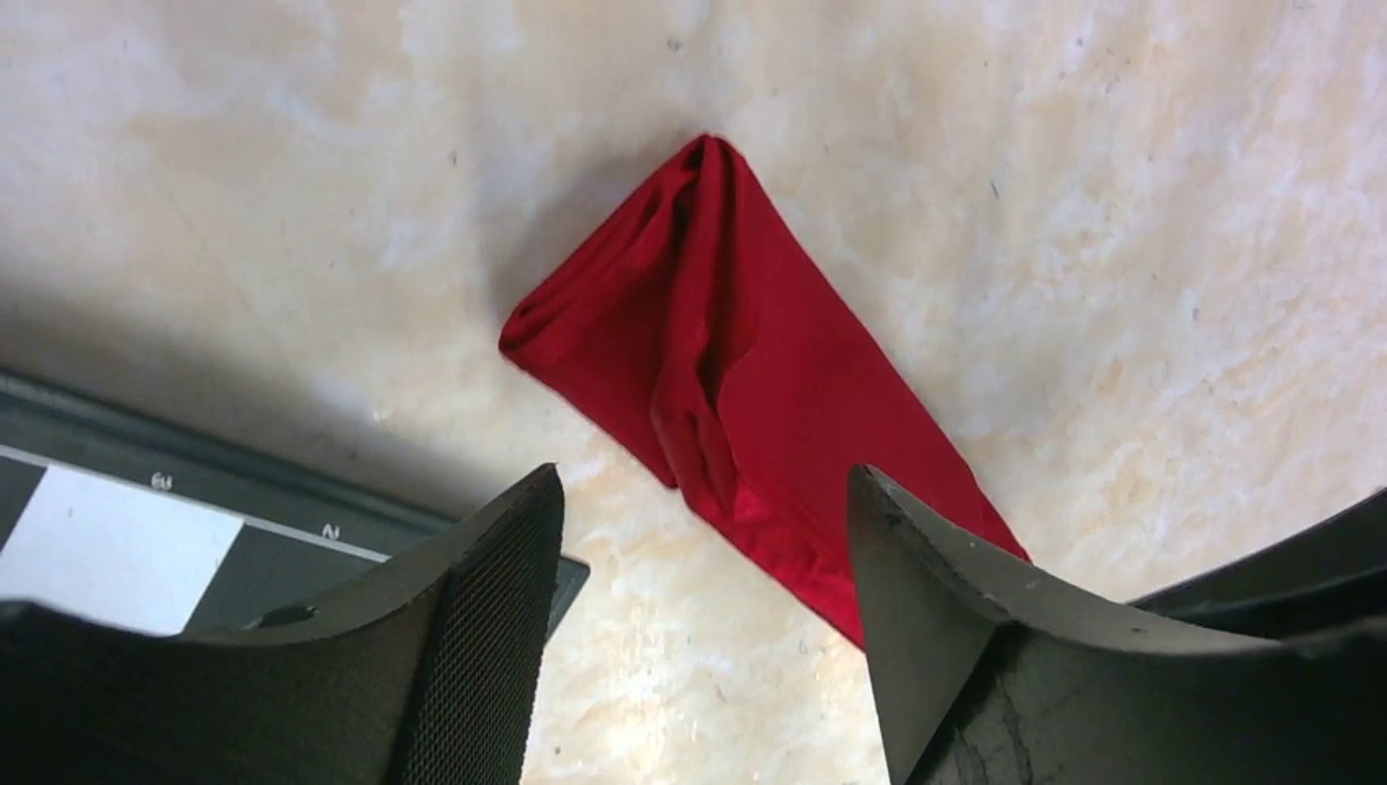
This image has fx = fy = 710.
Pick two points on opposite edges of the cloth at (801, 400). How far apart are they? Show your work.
True size ~ 8.4 cm
Edges: (692, 509), (869, 335)
Size in pixels = sqrt((869 - 692)**2 + (509 - 335)**2) = 248 px
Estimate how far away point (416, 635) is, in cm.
7.3
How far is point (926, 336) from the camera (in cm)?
25.9
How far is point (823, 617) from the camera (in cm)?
28.1
